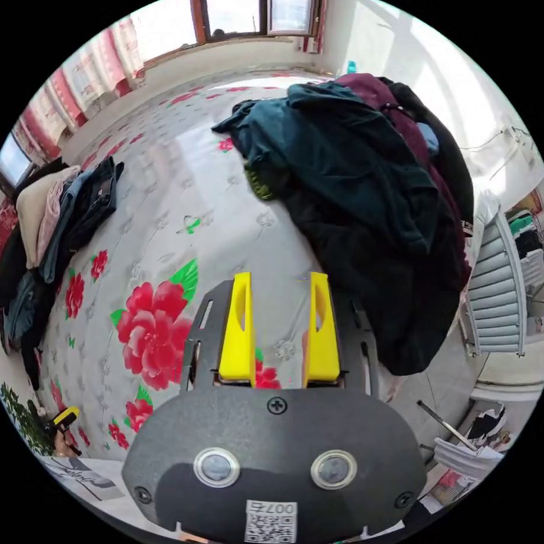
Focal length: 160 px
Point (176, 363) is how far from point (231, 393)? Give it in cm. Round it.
30
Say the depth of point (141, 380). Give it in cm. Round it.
24
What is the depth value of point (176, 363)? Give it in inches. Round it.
10
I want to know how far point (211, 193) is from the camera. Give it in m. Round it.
0.36
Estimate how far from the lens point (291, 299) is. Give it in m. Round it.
0.28
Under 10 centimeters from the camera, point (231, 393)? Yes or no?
yes
